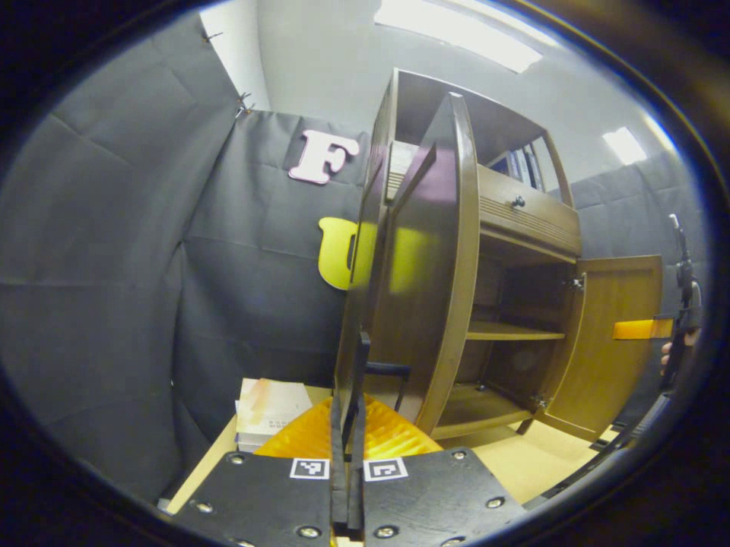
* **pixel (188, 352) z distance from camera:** 701 mm
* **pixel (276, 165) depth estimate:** 906 mm
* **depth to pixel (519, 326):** 688 mm
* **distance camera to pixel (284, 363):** 837 mm
